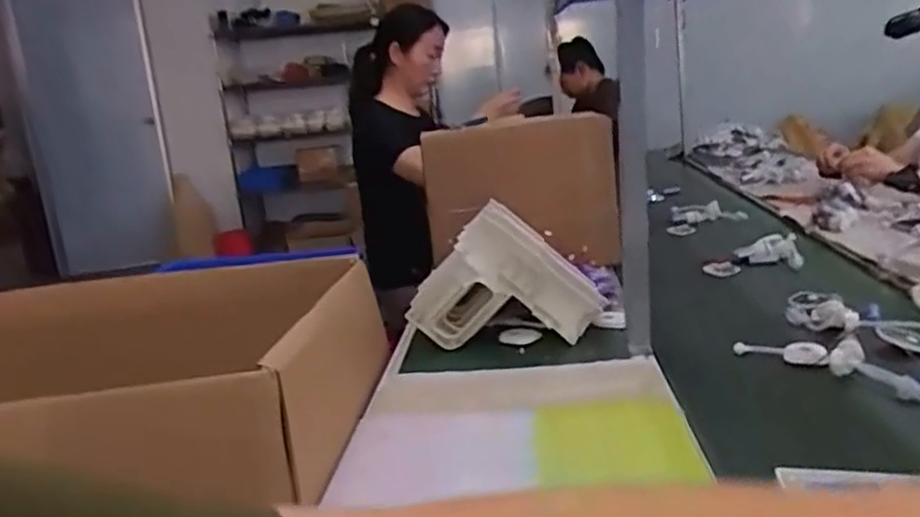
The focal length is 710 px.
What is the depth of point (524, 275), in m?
0.944
